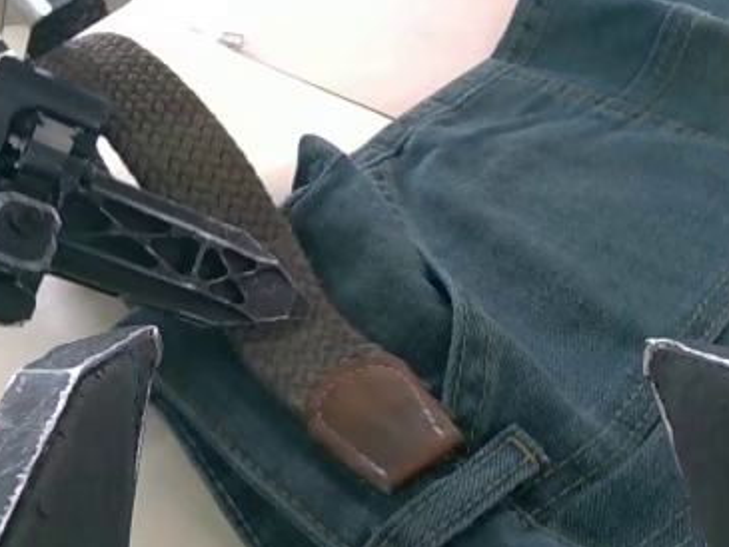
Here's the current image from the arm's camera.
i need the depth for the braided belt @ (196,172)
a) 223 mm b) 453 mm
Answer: a)
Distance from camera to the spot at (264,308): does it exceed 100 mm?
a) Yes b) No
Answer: a)
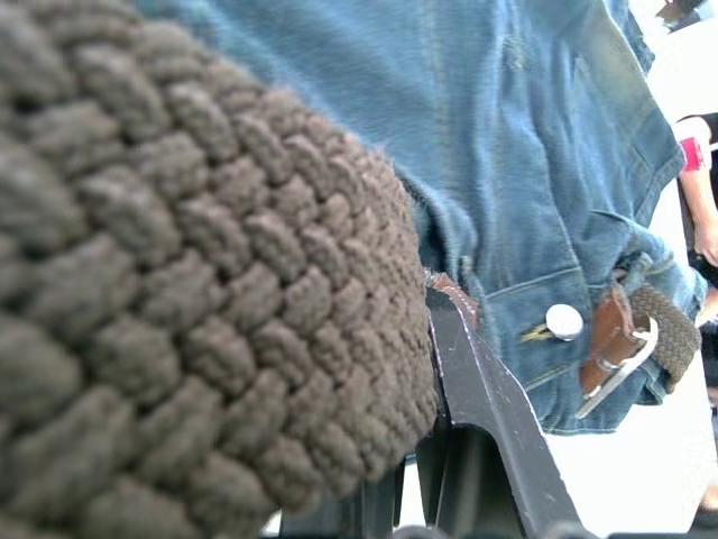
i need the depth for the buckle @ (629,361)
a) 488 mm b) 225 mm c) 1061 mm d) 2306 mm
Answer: b)
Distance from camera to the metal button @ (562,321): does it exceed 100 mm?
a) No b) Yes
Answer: b)
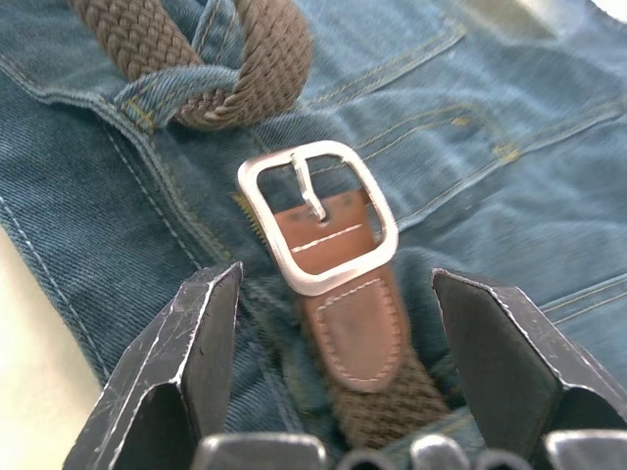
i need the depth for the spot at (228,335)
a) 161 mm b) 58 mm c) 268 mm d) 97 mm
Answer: d)
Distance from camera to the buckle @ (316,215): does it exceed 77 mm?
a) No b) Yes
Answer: b)
